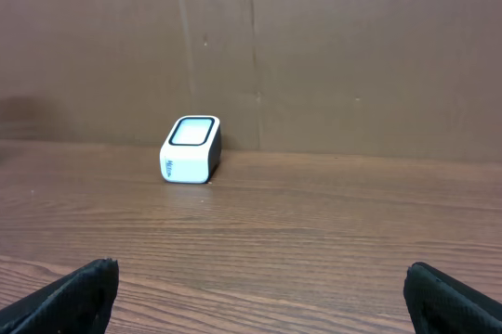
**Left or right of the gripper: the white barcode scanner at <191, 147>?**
left

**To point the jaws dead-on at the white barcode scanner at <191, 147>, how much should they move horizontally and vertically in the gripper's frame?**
left 4.8 inches; down 4.5 inches

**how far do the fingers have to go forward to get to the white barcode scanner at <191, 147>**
approximately 16.1 inches

